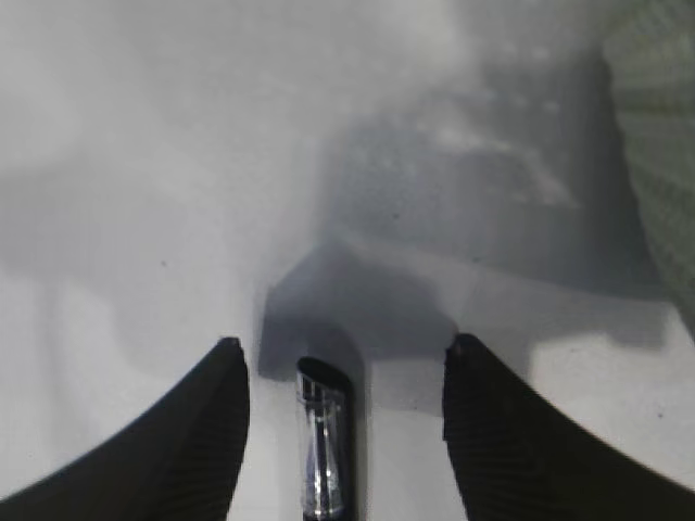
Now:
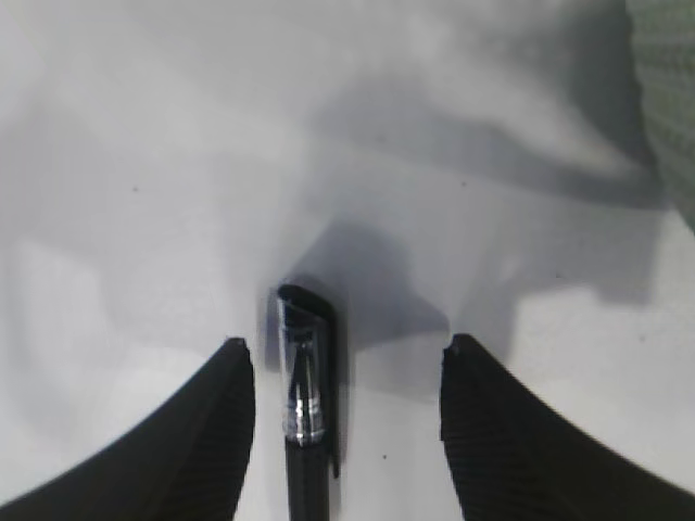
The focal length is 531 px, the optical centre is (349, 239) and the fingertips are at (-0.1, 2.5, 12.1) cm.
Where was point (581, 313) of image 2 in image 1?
[597, 360]
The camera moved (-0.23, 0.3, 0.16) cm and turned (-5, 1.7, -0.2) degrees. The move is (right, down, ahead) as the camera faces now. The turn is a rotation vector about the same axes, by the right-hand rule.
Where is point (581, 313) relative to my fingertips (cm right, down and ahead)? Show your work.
In image 1: (597, 360)
Lens distortion: small
Corrected for the turn = (597, 360) rotated by (5, -1.7, 0.2) degrees = (574, 312)
Shift in x = 574 - 581 = -7 px, too small to triangulate
Estimated depth: about 11.6 cm
Right of the camera = (x - centre x) * depth / focal length = (581 - 349) * 11.6 / 531 = 5.1 cm
Down from the camera = (y - centre y) * depth / focal length = (313 - 239) * 11.6 / 531 = 1.6 cm
Offset = (right, down, depth) - fingertips = (5.1, 1.6, 11.6) - (-0.1, 2.5, 12.1) = (5.2, -0.9, -0.5) cm
Between the fingers? no
